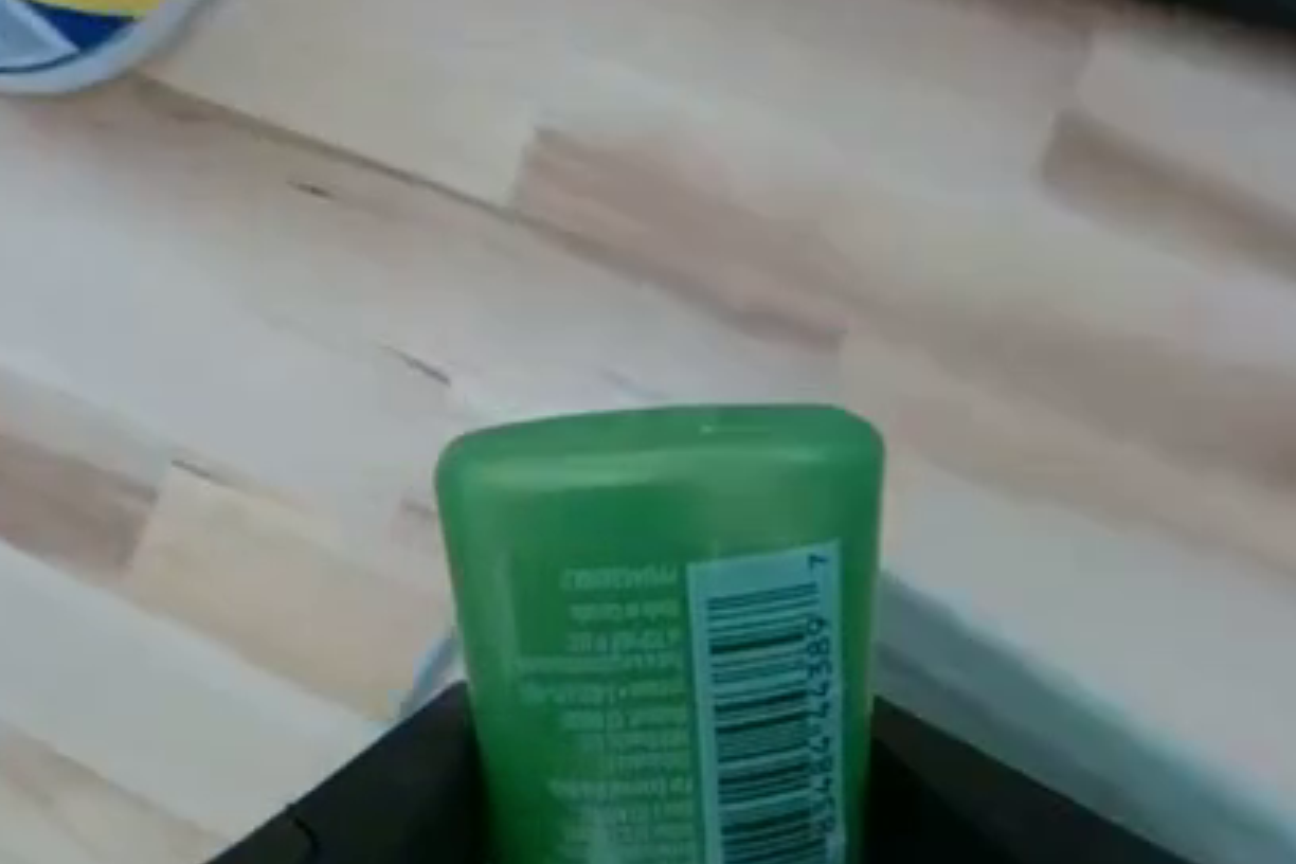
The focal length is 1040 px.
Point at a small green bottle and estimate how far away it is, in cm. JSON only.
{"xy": [662, 725], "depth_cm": 8.1}
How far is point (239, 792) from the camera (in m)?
0.264
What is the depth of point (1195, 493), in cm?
23.0
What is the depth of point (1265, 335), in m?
0.229
